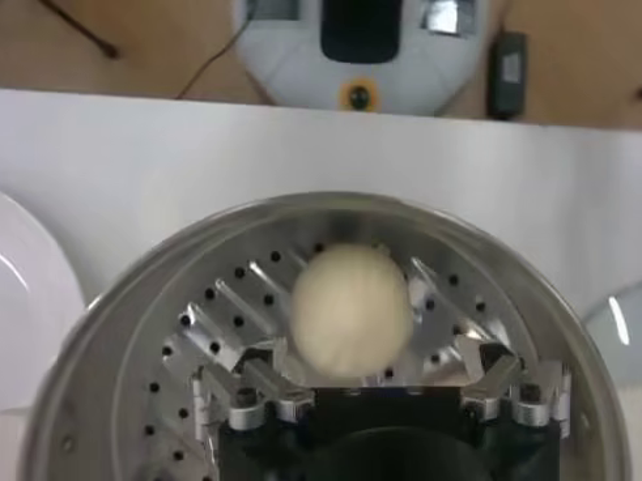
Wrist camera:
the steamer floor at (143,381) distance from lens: 0.279m
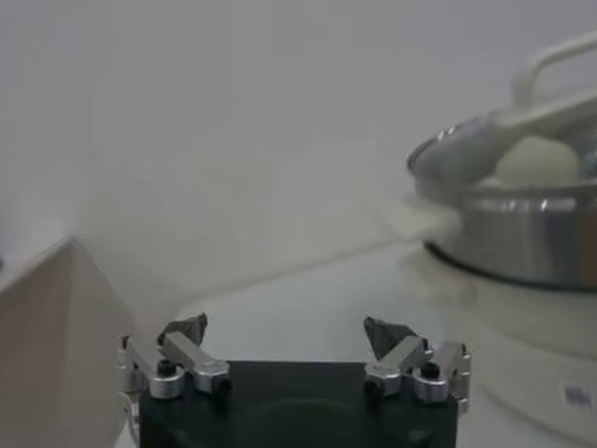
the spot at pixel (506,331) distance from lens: 0.307m
